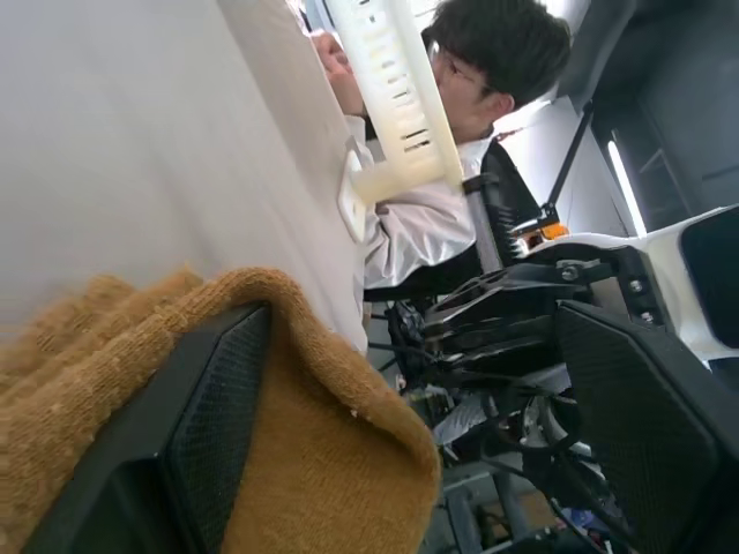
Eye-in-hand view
How far are pixel x=515, y=297 and the person at x=462, y=69 from each other in cm? Roughly is fine.
~77 cm

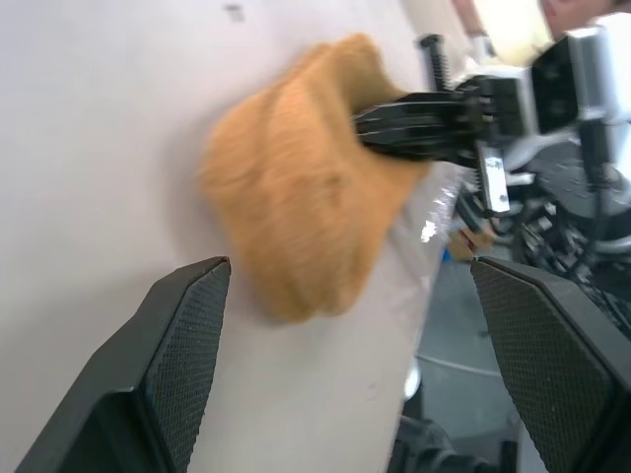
How far are the sock at x=297, y=197 and pixel x=224, y=148 from each other in cm? Roughly is fine.
~3 cm

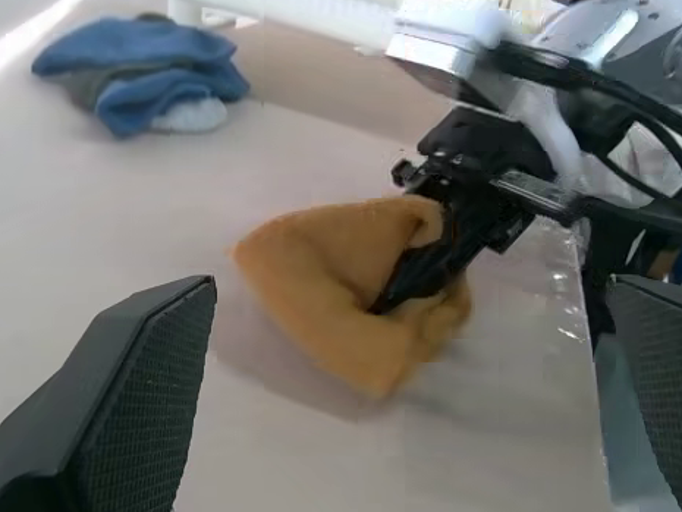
How far are pixel x=82, y=242 and pixel x=112, y=175 from each other in cm? Roughly is fine.
~7 cm

